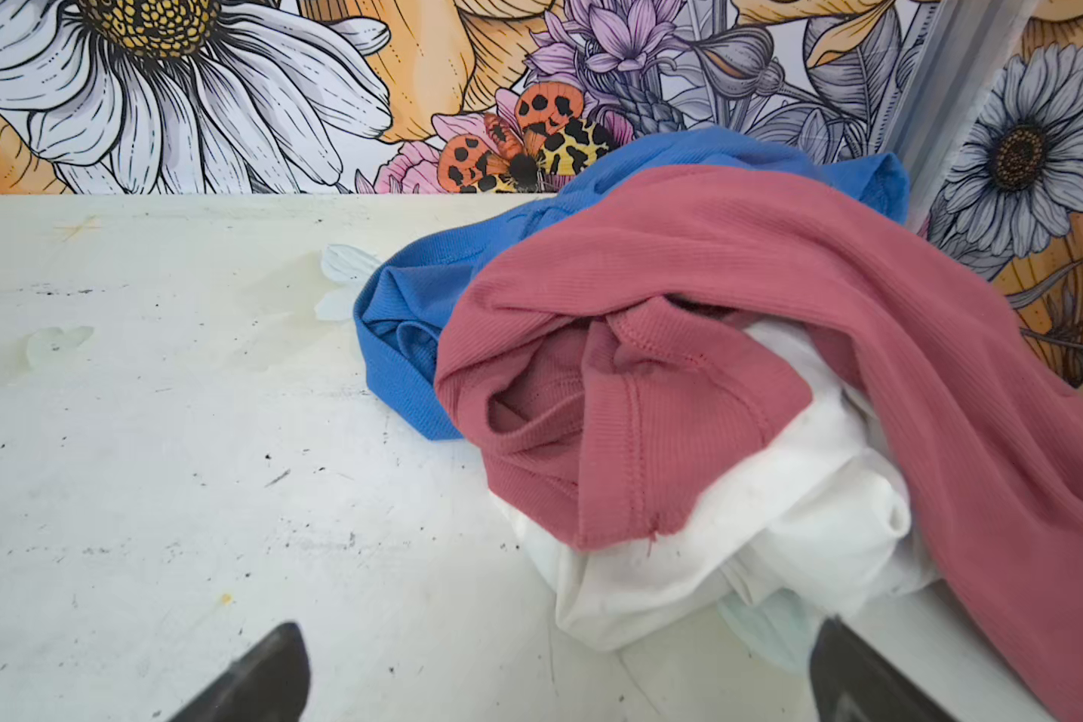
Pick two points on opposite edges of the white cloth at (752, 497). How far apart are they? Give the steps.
Real size: about 11.3 cm
Edges: (556, 597), (882, 432)
Size in pixels = sqrt((882 - 556)^2 + (597 - 432)^2) = 365 px
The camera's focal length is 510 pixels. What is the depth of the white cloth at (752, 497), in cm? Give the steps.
Distance = focal length * real size / size in pixels = 510 * 11.3 / 365 = 15.8 cm
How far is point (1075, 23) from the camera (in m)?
0.294
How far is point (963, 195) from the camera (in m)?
0.372
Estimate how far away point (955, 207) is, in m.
0.377
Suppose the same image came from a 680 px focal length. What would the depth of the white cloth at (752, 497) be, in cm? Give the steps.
Distance = focal length * real size / size in pixels = 680 * 11.3 / 365 = 21.1 cm
